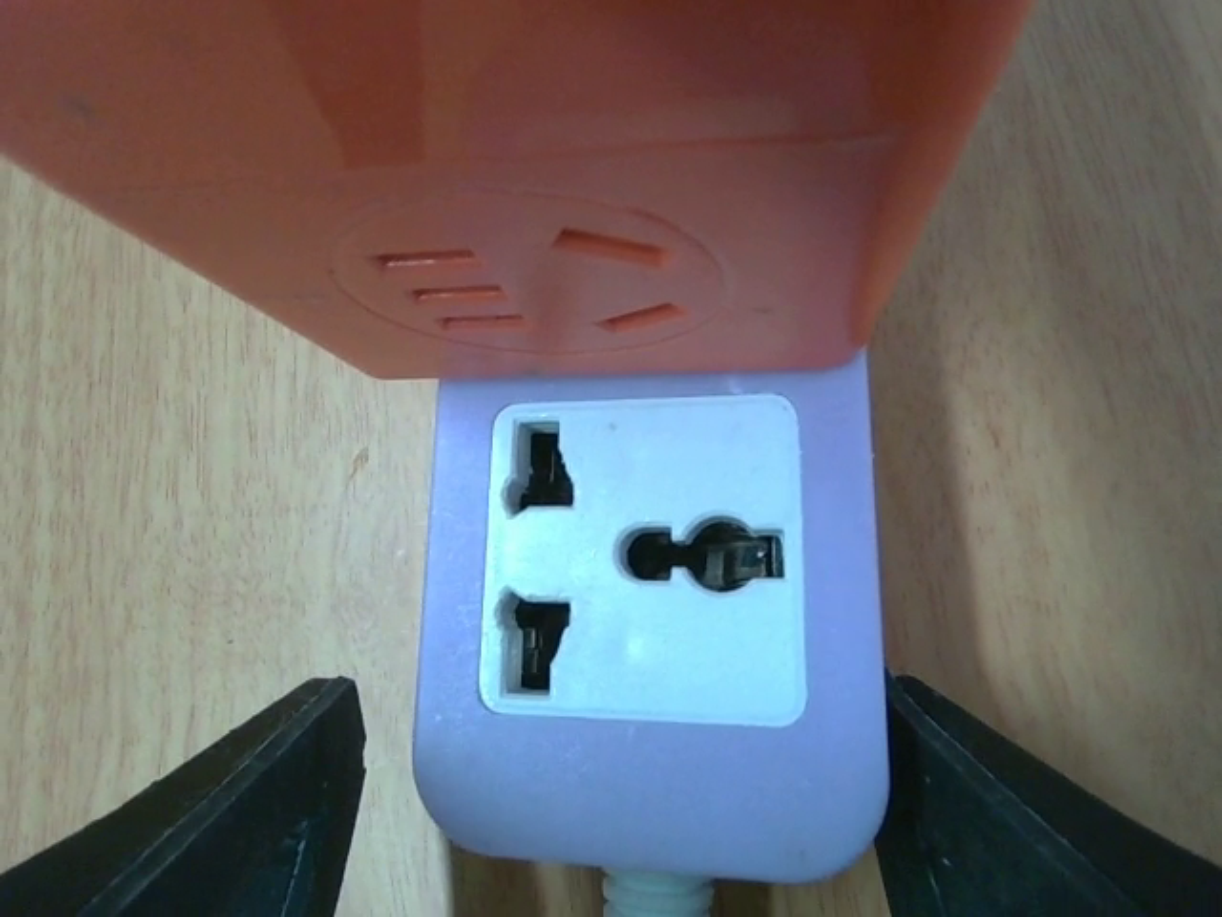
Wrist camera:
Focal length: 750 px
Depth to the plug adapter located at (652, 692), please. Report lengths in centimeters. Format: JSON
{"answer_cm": 7.6}

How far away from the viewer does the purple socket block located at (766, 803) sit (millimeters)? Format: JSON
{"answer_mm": 72}

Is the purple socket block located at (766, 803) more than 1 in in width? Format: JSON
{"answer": true}

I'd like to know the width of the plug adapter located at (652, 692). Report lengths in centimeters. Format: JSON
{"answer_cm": 4.8}

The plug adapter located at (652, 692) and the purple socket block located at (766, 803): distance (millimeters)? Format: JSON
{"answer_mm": 15}

